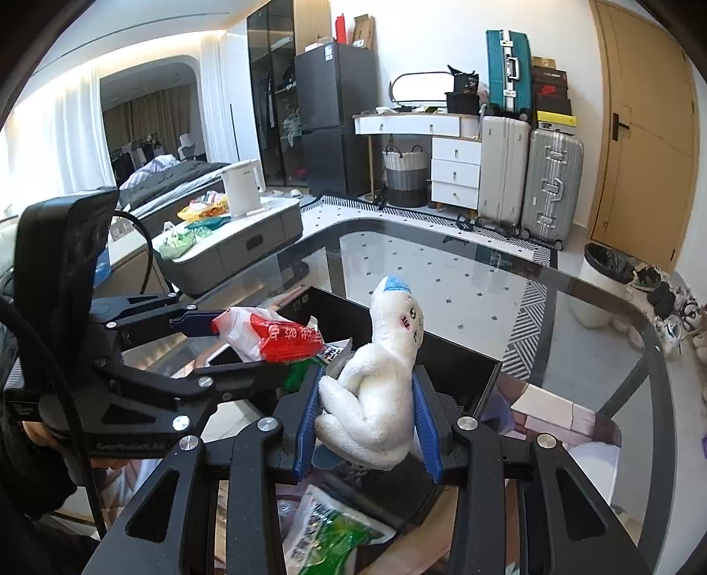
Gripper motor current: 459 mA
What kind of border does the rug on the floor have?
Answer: The rug has a black and white striped, geometric border.
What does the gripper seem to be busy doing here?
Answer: Picking up a soft toy
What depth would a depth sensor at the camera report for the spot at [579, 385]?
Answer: 22.1 centimetres
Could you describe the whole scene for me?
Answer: A gripper with blue-lined jaws holds a white plush toy over a dark open box at a glass-topped table. Behind it is a bright room with suitcases, a white desk with drawers, a dark fridge and a wooden door. Shoes are gathered on the floor at the right, and a bed shows through an arched opening or mirror at the left.
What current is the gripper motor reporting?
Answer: The gripper motor is reporting 459 mA.
